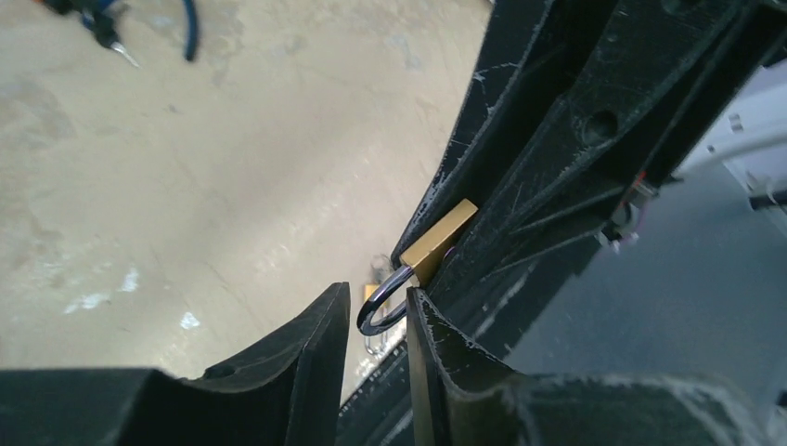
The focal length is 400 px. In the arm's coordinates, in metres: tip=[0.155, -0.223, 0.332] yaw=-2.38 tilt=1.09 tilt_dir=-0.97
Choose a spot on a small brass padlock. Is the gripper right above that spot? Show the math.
Small brass padlock: pixel (421, 257)
Where the gripper would land: (307, 308)
Gap right in the image: about 0.008 m
Gap up in the image: about 0.010 m
Image right, in the arm's axes = (cos(yaw), sin(yaw)) = (cos(-2.38), sin(-2.38)) = (-0.724, -0.690)
Image up, in the arm's axes = (-sin(yaw), cos(yaw)) = (0.690, -0.724)
Move = gap right * image right + gap up * image up = 0.008 * (-0.724, -0.690) + 0.010 * (0.690, -0.724) = (0.001, -0.013) m
Goal = tip + move = (0.155, -0.223) + (0.001, -0.013) = (0.156, -0.236) m
Distance to move = sqrt(0.001^2 + (-0.013)^2) = 0.013 m
Lined up (within 0.02 m)? 0.013 < 0.02, so yes
